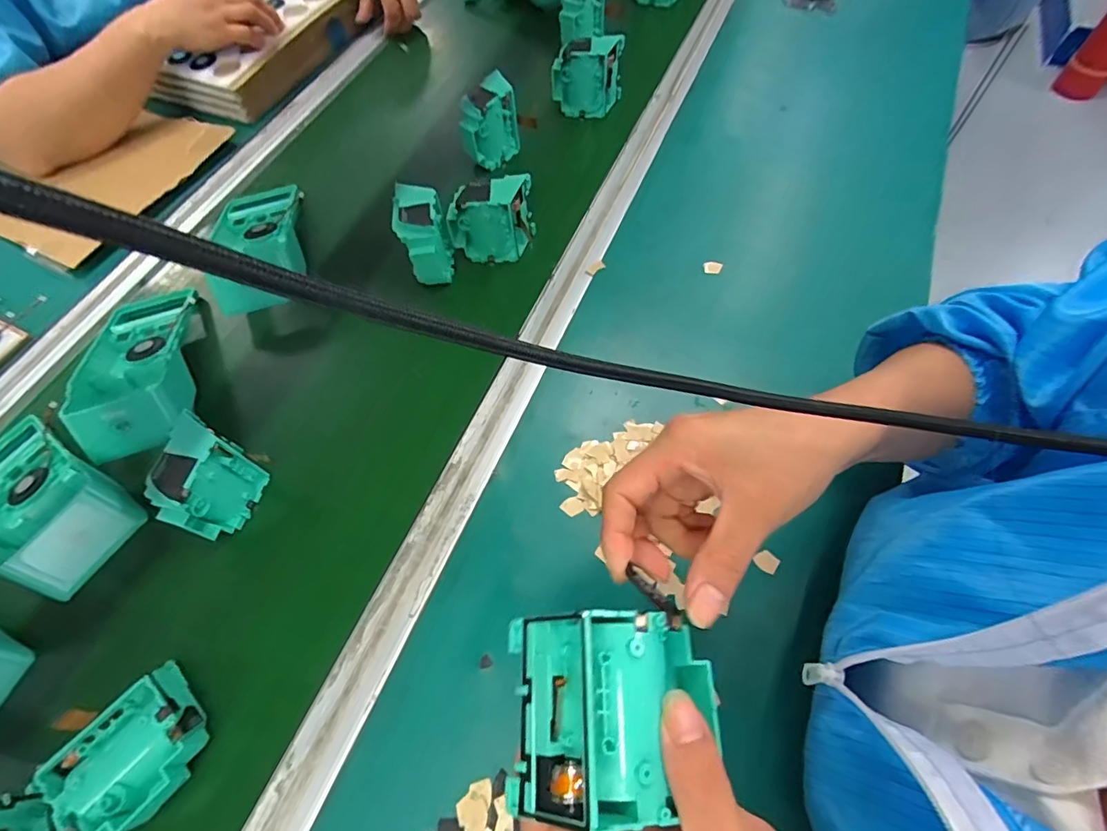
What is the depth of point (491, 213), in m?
0.493
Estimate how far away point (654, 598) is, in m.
0.232
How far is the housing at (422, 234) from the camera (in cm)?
50.4
